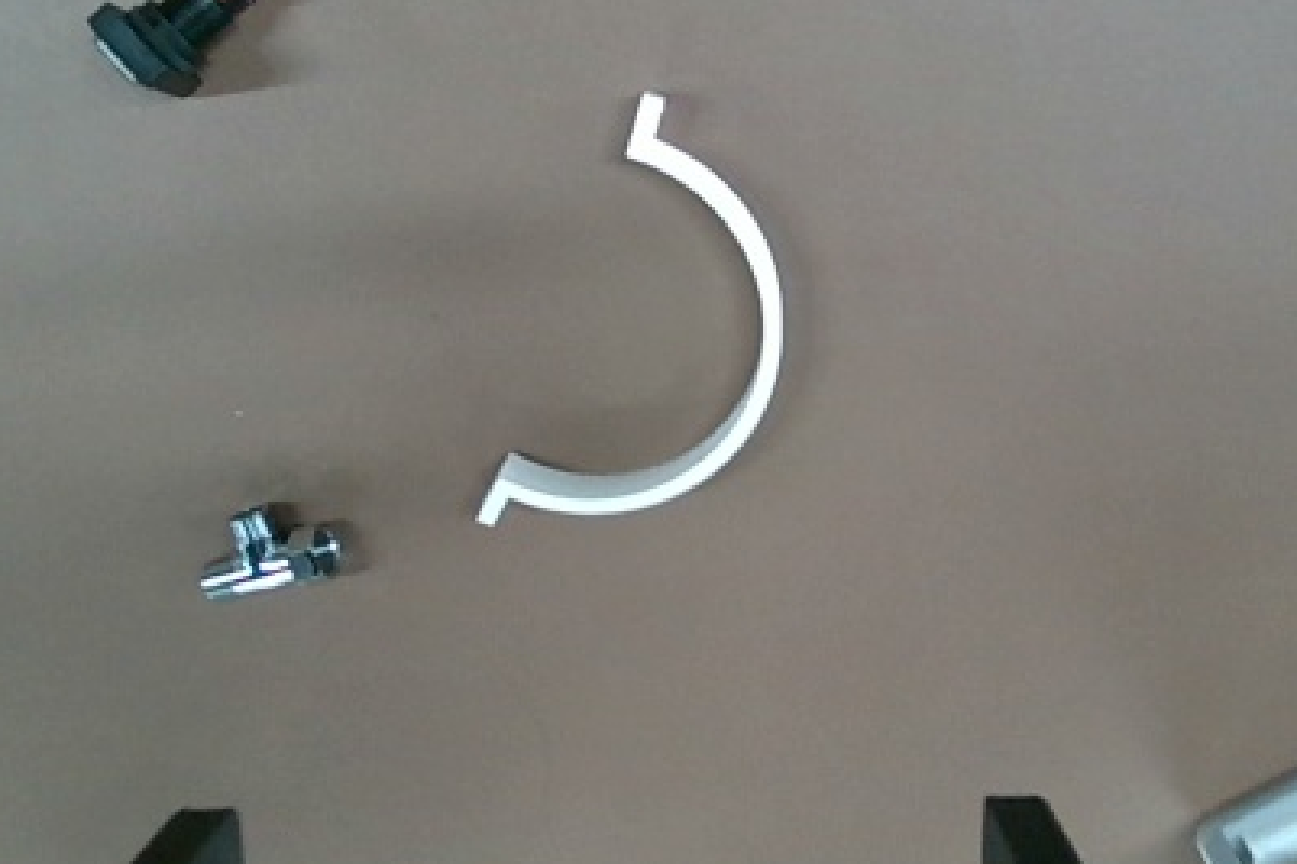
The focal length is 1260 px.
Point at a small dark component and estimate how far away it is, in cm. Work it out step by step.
Position in the image: (160, 37)
Opposite edges: (118, 64), (253, 2)
Size in the image = √((253 - 118)² + (64 - 2)²) = 149 px
Physical size ≈ 5.7 cm
Depth = focal length × physical size / size in the image = 1260 × 5.7 / 149 = 48.2 cm
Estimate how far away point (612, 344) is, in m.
0.530
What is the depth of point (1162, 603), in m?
0.550
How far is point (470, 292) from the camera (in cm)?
52.7
